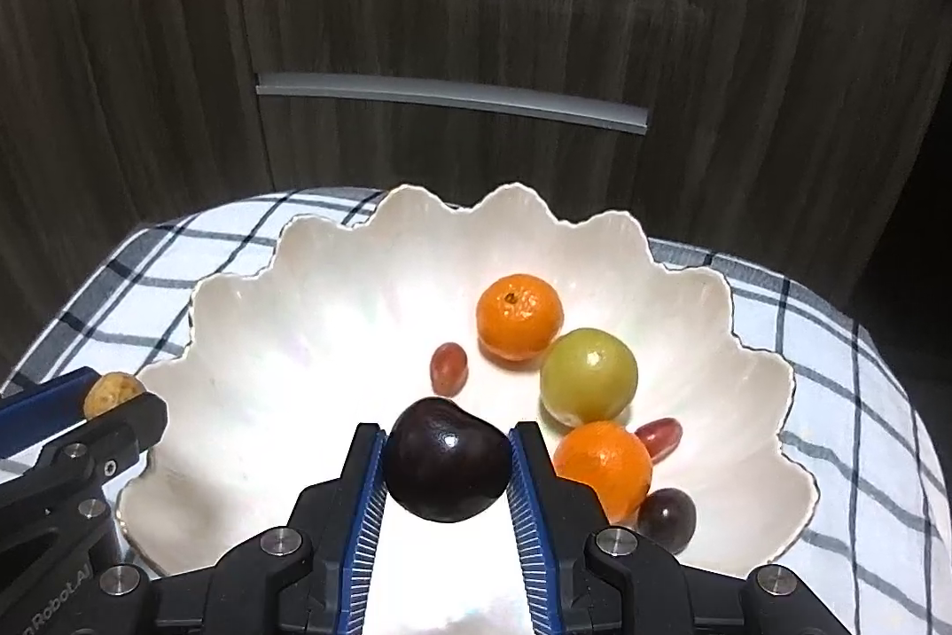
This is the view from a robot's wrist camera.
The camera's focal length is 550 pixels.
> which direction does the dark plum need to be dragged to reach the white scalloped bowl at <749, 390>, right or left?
Right.
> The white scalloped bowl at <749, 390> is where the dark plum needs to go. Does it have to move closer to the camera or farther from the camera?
Farther.
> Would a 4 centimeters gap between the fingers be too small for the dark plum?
No.
